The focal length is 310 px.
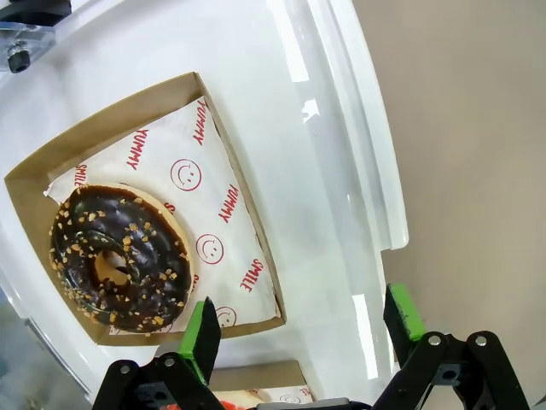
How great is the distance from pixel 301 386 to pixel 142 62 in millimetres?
227

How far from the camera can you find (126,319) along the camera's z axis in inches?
6.67

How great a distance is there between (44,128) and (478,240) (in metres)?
0.302

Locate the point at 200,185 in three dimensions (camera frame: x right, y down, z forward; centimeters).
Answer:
(-3.3, -1.3, 15.5)

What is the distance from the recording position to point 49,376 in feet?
0.693

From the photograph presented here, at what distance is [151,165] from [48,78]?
0.283 ft

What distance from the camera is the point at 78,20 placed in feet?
0.373

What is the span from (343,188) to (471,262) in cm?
12.9

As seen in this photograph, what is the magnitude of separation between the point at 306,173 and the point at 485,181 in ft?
0.427

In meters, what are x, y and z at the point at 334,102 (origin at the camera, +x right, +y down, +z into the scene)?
(0.034, -0.054, 0.145)

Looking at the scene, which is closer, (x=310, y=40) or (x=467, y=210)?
(x=310, y=40)

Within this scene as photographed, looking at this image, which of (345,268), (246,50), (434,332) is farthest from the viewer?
(345,268)

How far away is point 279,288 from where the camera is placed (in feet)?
0.584

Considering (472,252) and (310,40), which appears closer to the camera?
(310,40)

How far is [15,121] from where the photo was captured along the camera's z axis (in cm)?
14.6

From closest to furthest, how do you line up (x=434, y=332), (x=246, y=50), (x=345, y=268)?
1. (x=434, y=332)
2. (x=246, y=50)
3. (x=345, y=268)

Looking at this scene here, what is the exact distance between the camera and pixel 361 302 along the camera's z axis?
190 mm

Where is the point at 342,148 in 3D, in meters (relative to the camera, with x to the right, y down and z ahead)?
(0.039, -0.033, 0.155)

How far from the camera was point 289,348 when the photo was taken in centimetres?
20.0

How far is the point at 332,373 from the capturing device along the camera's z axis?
0.214m

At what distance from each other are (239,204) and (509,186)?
19.5cm

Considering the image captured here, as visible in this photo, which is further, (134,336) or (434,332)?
(134,336)

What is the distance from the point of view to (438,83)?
0.150 m
